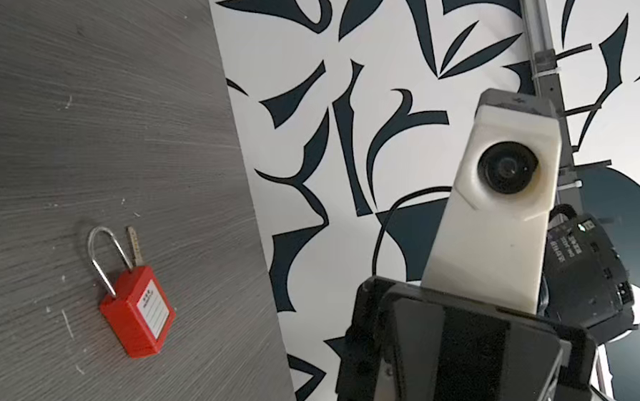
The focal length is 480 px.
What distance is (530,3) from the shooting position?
64.9 cm

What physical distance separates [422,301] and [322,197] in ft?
1.825

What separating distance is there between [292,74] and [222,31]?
0.380ft

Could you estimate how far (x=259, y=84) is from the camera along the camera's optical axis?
29.27 inches

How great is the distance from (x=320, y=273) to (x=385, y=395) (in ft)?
1.836

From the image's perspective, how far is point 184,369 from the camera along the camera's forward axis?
42.4 cm

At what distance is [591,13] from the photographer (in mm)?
651

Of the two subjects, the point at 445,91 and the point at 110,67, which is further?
the point at 445,91

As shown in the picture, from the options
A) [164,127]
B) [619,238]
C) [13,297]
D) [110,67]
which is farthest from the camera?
[619,238]

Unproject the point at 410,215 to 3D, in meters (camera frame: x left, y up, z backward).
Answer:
(-0.142, -0.022, -0.715)

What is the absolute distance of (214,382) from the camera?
469 millimetres

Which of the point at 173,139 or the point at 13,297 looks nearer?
the point at 13,297

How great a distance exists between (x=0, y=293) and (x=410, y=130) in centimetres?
54.4

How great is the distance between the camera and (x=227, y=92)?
683 mm

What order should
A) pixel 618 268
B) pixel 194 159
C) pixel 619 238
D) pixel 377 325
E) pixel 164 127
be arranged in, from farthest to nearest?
pixel 619 238 > pixel 194 159 > pixel 164 127 > pixel 618 268 > pixel 377 325

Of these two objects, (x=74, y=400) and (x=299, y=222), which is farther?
(x=299, y=222)

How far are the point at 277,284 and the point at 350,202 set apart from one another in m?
0.162

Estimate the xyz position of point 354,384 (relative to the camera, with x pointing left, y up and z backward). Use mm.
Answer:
(-16, -73, -200)

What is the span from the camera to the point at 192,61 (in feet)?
1.910

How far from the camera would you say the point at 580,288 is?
0.241 m

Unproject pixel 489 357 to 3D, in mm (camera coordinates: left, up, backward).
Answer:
(-66, -56, -173)

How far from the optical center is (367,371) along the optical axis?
0.652 feet

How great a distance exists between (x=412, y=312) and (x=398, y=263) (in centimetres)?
55.5
